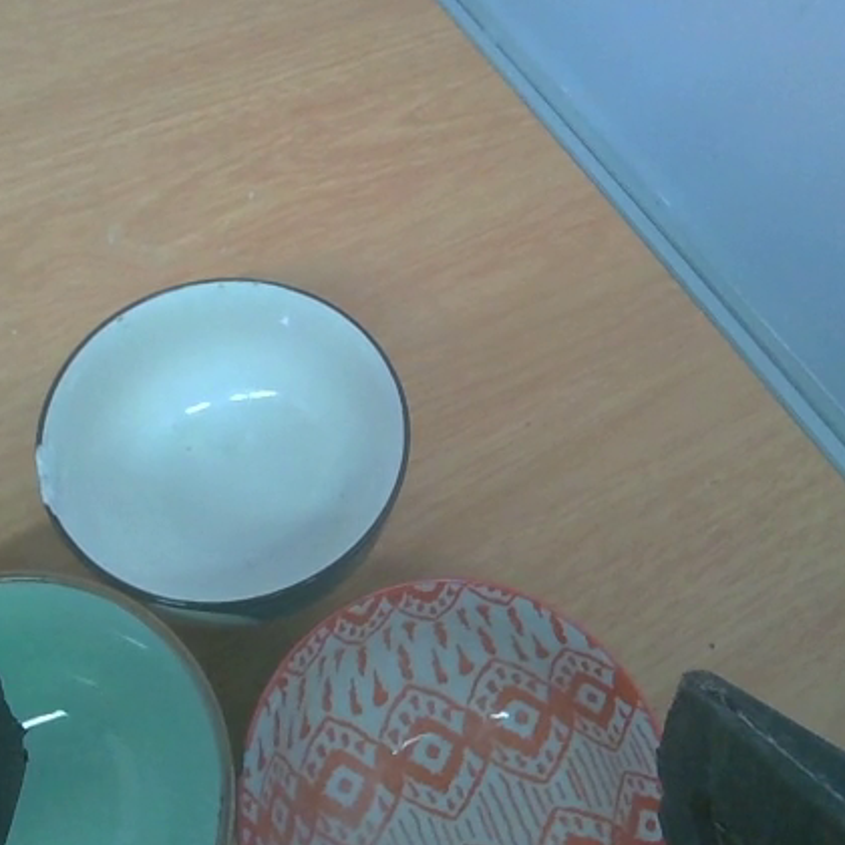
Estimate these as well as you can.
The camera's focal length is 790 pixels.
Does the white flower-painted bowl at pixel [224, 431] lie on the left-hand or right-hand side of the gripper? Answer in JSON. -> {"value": "left"}
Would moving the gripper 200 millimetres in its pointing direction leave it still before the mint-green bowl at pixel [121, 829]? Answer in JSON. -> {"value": false}
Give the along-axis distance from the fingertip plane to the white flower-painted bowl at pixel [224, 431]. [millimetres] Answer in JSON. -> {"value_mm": 187}
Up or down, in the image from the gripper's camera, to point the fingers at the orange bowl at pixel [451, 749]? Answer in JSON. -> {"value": "down"}
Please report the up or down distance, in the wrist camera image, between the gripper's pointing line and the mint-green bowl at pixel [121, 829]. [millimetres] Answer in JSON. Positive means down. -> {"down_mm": 128}
